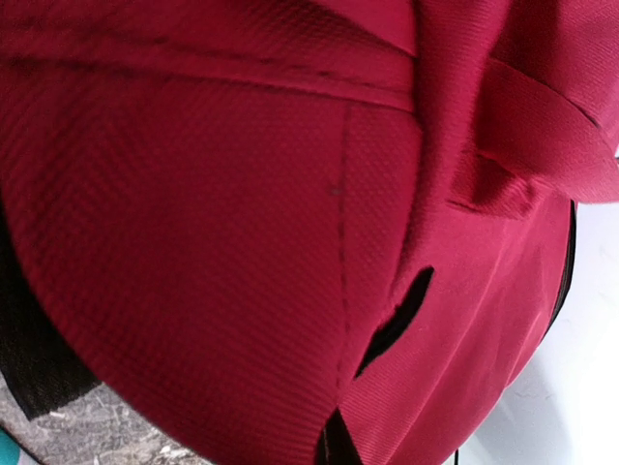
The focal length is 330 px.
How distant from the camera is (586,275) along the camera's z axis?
37.0 cm

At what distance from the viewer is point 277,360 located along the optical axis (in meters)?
0.060

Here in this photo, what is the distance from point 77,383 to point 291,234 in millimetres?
74

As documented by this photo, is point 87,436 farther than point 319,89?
Yes

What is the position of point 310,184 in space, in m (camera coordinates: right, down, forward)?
(0.002, -0.009, 0.061)

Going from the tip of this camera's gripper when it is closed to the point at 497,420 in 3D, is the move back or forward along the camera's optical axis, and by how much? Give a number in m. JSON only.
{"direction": "forward", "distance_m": 0.355}

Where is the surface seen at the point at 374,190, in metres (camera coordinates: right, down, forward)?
(0.015, -0.009, 0.068)

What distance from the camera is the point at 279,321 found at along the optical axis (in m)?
0.061

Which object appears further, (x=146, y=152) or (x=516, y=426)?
(x=516, y=426)

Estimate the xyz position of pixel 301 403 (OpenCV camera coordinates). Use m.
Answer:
(0.000, 0.035, 0.062)

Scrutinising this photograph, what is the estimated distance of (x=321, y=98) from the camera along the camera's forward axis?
0.199 feet

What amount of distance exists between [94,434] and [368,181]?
0.385 ft

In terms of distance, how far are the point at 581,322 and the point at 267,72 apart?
560mm

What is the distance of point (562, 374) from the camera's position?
1.245ft

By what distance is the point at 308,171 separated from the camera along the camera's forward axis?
6.1cm

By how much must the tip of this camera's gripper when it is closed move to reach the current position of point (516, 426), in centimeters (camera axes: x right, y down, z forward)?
(36.9, 27.7, 32.7)

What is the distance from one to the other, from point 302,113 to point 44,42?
0.047 metres

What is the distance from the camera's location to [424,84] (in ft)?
0.248

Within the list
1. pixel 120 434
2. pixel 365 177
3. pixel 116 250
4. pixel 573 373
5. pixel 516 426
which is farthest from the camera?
pixel 516 426

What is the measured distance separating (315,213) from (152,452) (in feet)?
0.405

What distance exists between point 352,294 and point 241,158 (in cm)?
3.5

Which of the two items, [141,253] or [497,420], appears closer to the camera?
[141,253]

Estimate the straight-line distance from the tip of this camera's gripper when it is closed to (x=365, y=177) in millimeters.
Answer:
71

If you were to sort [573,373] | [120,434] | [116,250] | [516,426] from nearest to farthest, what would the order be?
[116,250]
[120,434]
[573,373]
[516,426]

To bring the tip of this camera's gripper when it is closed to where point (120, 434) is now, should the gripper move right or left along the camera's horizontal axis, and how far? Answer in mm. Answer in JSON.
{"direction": "left", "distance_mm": 67}

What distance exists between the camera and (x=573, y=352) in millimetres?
372

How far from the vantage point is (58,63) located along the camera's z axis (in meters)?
0.036
